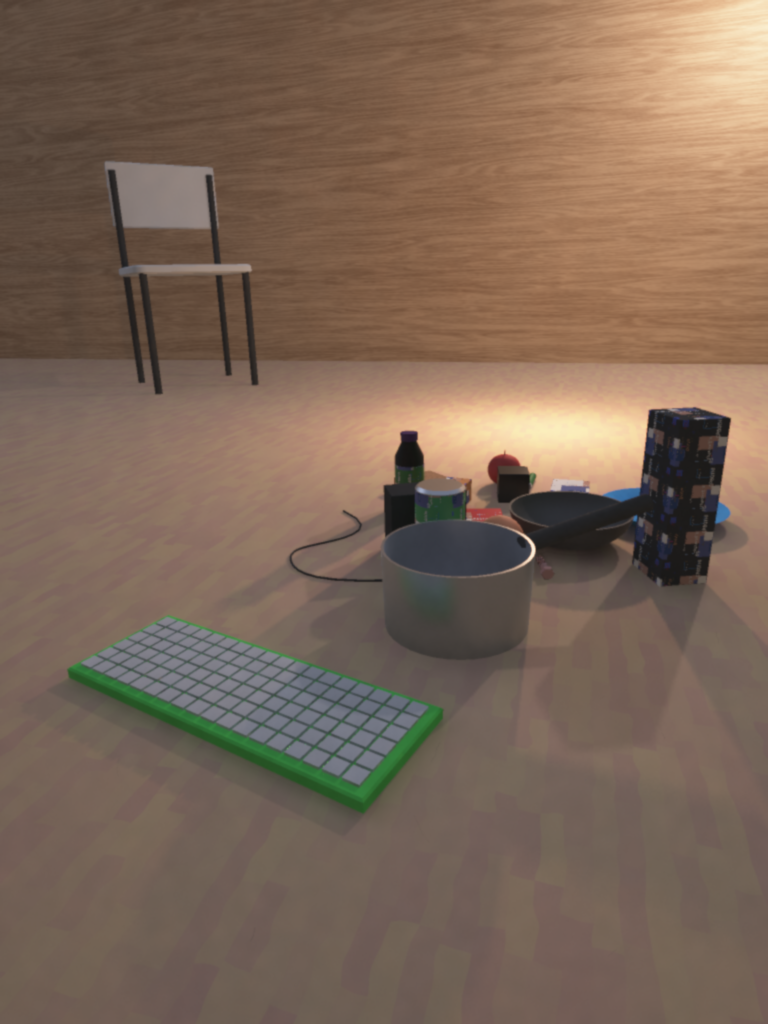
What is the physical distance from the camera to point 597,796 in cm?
49.5

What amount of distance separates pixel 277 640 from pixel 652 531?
49.1cm

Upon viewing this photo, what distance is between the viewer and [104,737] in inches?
22.61

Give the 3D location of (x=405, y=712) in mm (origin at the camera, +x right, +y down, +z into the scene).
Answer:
(19, 176, 573)

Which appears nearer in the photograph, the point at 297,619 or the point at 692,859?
the point at 692,859

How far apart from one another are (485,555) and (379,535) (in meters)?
0.257

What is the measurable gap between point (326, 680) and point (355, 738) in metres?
0.090

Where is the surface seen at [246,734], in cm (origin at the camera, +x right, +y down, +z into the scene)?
(-11.5, 18.7, 54.7)

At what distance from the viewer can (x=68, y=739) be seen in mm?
573

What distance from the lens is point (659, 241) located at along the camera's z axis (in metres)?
2.846

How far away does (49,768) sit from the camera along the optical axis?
21.20 inches

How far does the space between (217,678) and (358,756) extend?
179 mm

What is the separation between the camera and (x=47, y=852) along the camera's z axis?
45.8 centimetres

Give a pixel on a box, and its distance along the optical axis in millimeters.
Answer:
(680, 494), 790 millimeters

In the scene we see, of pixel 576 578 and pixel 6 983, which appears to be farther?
pixel 576 578

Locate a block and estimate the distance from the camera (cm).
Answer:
(512, 482), 114.4 cm

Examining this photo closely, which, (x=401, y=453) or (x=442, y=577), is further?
(x=401, y=453)

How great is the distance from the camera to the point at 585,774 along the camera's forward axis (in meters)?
0.517

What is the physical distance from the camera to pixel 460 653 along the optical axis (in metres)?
0.676
